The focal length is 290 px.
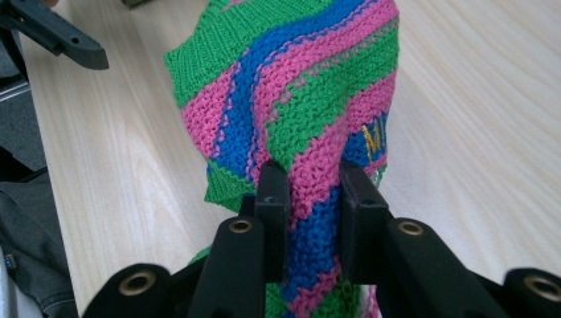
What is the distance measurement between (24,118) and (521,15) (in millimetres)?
1522

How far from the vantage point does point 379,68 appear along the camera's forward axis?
99mm

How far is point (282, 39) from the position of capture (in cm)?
8.8

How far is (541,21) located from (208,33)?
0.290 meters

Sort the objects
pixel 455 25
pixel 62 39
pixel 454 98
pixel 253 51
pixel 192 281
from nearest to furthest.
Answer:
pixel 192 281, pixel 253 51, pixel 62 39, pixel 454 98, pixel 455 25

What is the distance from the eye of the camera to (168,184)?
21.3cm

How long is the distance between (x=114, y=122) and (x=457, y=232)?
0.268 meters

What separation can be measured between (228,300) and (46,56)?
332mm

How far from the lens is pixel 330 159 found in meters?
0.083

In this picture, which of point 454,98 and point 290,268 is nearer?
point 290,268

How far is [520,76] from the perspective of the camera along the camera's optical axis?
0.222m

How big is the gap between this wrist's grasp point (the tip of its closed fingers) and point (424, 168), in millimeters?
128

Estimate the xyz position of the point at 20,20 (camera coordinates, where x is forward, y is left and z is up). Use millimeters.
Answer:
(143, 130, 69)

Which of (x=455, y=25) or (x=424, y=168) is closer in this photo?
(x=424, y=168)

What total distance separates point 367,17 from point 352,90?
1.03 inches

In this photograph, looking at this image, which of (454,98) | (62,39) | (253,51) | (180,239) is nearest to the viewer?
(253,51)

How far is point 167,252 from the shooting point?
194mm

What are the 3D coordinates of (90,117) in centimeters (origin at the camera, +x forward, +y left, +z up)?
(24.1, 16.0, 3.5)

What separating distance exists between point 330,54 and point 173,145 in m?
0.169

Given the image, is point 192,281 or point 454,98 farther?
point 454,98

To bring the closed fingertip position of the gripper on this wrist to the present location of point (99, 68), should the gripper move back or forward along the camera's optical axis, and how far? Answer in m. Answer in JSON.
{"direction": "forward", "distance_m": 0.038}

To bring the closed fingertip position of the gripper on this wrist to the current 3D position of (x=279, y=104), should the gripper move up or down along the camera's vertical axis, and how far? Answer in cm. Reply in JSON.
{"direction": "up", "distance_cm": 2.2}

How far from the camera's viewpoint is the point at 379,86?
101mm

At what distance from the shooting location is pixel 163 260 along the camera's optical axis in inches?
7.58

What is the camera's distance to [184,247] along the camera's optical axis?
195 millimetres

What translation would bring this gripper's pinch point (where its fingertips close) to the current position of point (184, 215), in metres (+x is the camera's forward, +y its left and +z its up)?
(0.091, 0.076, -0.033)

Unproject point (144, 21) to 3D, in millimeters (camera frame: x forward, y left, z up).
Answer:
(278, 131, 133)
